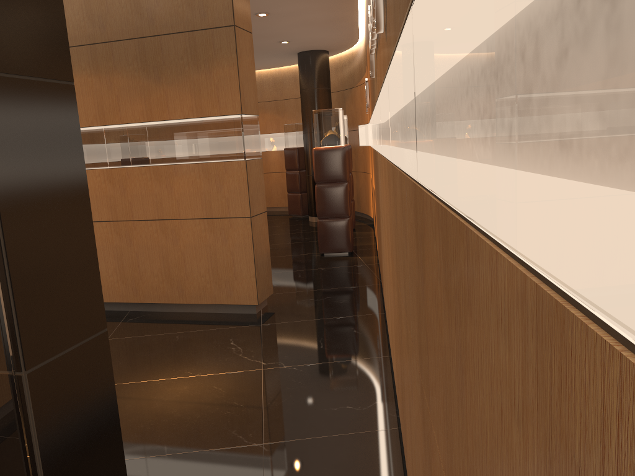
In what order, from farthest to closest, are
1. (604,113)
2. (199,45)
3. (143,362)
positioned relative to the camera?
(199,45) > (143,362) > (604,113)

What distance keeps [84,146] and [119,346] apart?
2042 millimetres

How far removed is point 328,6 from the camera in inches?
284

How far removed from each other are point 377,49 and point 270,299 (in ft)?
9.71

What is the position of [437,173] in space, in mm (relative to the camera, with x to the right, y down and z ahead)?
(208, -111, 954)

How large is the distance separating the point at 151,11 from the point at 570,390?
5277mm

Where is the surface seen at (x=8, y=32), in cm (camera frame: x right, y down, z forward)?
(-91, -60, 161)

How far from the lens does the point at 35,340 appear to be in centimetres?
169

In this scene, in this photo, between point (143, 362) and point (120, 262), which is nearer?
point (143, 362)

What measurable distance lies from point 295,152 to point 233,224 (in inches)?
268

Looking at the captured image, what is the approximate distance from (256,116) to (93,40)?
1.65m

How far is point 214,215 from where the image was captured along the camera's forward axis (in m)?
5.09

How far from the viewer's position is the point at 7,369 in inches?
63.6

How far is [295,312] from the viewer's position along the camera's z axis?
5.18 m

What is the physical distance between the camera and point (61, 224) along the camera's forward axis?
181 cm

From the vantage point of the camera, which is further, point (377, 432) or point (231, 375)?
point (231, 375)

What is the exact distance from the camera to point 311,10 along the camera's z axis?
24.2 feet

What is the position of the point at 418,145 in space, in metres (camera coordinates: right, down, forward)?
(0.23, -0.21, 1.26)

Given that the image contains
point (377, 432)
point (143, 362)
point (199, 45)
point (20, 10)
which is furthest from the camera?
point (199, 45)

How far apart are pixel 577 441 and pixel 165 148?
5.11 metres

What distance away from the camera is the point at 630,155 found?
260 mm

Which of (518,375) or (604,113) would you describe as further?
(518,375)

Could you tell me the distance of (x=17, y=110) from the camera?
1.64 m
